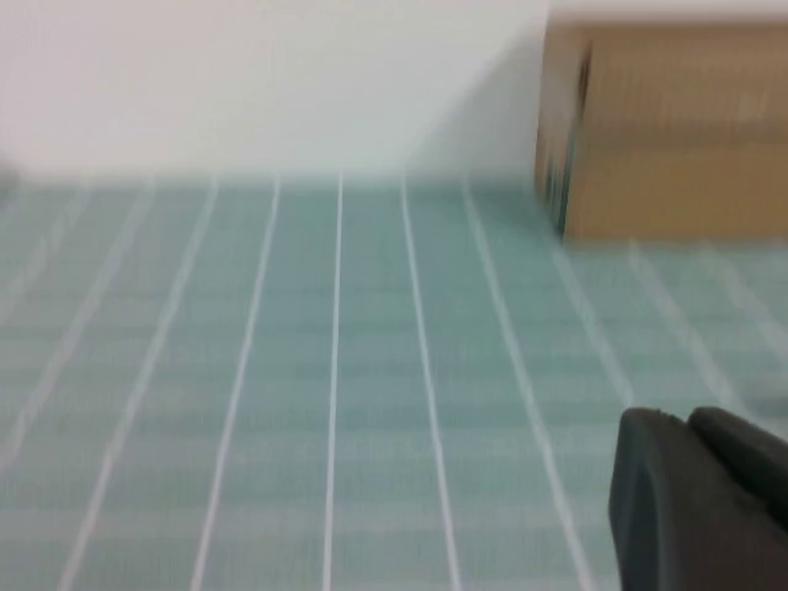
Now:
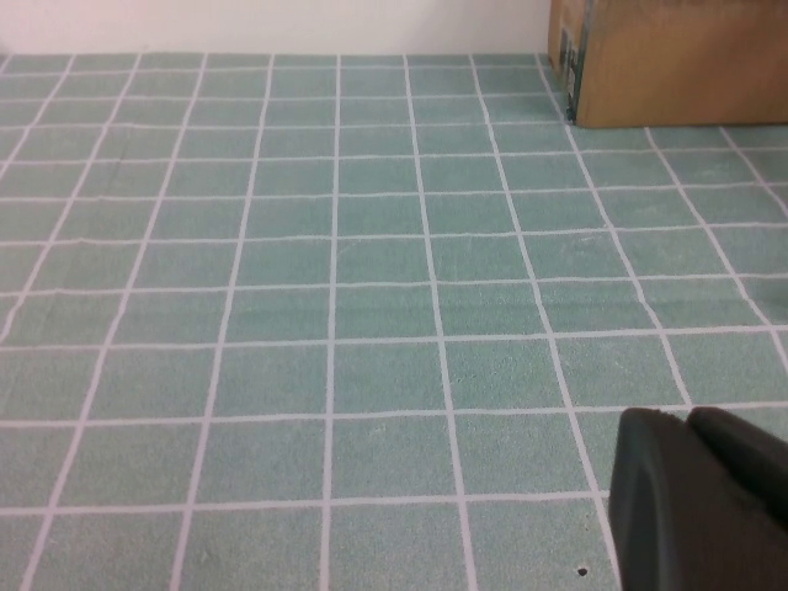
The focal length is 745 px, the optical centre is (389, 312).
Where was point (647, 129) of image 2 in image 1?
[631, 243]
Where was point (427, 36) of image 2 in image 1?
[423, 159]
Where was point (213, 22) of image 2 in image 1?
[224, 147]
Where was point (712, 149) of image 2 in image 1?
[694, 260]
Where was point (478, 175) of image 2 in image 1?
[471, 283]
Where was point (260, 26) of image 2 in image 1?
[268, 151]
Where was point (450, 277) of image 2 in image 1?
[444, 375]
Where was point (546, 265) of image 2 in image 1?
[534, 365]
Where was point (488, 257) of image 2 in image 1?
[481, 360]
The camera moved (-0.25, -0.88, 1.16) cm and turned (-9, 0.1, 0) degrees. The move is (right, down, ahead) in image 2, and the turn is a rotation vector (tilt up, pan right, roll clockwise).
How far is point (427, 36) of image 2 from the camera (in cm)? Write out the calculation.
Same point in image 1: (423, 159)
Lens distortion: small
Without the rotation = (423, 159) rotated by (9, -0.1, 0) degrees = (423, 32)
Shift in x = 423 - 427 = -4 px, too small to triangulate
Depth ≈ 55.6 cm
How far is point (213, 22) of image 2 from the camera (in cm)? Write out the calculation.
Same point in image 1: (224, 147)
Lens distortion: small
Without the rotation = (224, 147) rotated by (9, -0.1, 0) degrees = (214, 19)
Shift in y = 19 - 22 = -3 px, too small to triangulate
Depth ≈ 55.2 cm
